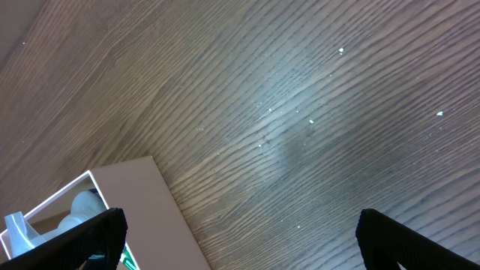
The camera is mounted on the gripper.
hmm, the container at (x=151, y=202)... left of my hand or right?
Hmm, left.
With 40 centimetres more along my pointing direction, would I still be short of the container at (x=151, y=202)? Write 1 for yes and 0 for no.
0
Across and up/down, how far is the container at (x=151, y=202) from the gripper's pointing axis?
It's 11.2 centimetres to the left and 13.7 centimetres down.
